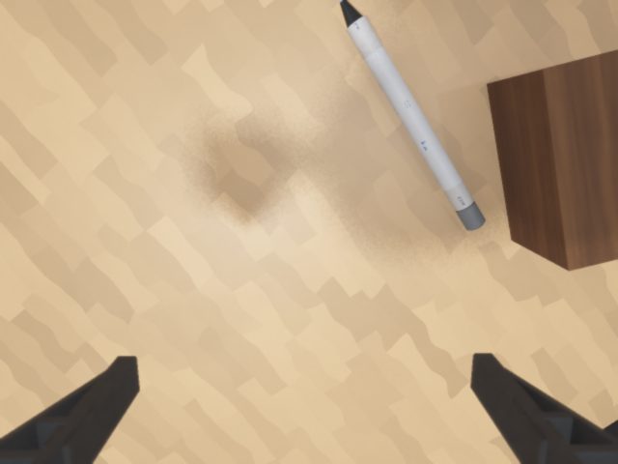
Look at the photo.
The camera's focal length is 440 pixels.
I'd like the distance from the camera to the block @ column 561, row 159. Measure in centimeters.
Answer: Around 18.0 cm.
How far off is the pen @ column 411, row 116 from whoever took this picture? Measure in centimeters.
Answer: Approximately 21.8 cm.
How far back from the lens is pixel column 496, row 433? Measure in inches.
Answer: About 10.7 in from the camera.
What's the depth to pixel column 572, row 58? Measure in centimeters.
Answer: Roughly 22.3 cm from the viewpoint.
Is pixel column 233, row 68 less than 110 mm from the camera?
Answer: no
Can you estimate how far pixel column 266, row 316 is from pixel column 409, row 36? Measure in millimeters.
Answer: Looks like 166 mm.
